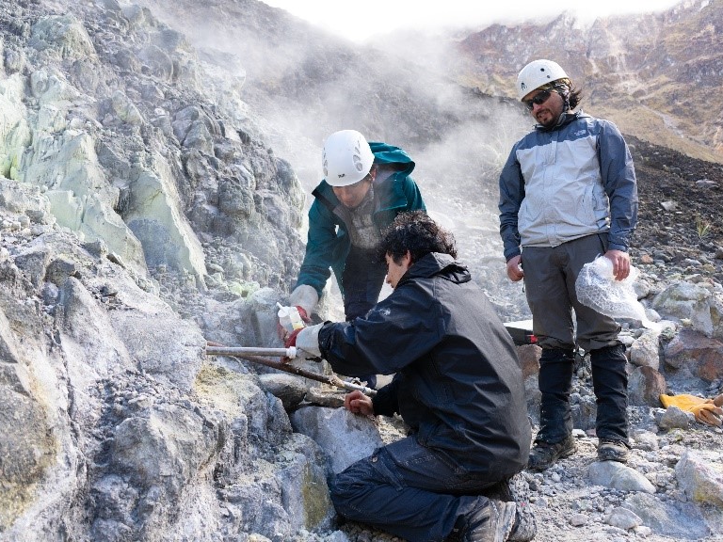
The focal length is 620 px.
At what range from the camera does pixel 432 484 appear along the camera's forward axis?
8.58ft

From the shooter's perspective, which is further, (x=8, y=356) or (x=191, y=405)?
(x=191, y=405)

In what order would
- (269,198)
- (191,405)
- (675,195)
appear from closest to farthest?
(191,405), (269,198), (675,195)

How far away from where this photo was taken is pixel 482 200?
11098 mm

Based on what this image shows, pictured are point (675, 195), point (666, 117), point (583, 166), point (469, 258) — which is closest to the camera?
point (583, 166)

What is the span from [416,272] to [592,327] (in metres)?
1.33

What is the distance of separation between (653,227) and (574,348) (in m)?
6.88

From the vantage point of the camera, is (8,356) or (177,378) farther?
(177,378)

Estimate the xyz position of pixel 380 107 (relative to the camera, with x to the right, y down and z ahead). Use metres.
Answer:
(0.43, -3.65, 13.85)

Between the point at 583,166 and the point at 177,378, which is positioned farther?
the point at 583,166

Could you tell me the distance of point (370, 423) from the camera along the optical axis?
3179 millimetres

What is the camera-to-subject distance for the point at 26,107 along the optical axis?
182 inches

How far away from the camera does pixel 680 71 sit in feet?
77.6

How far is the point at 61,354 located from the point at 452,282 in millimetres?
1567

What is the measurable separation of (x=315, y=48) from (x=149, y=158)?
12.0 m

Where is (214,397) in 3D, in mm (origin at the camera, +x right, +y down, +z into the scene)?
(-655, 563, 2762)

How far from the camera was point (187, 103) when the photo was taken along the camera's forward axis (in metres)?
6.01

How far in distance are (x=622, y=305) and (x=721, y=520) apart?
3.66 feet

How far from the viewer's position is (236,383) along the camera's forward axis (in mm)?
2970

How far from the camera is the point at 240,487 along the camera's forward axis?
2.54 meters

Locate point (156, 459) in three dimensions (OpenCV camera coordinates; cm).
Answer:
(-72, 67, 220)

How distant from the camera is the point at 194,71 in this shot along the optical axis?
7.17 meters

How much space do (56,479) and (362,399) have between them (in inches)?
59.6
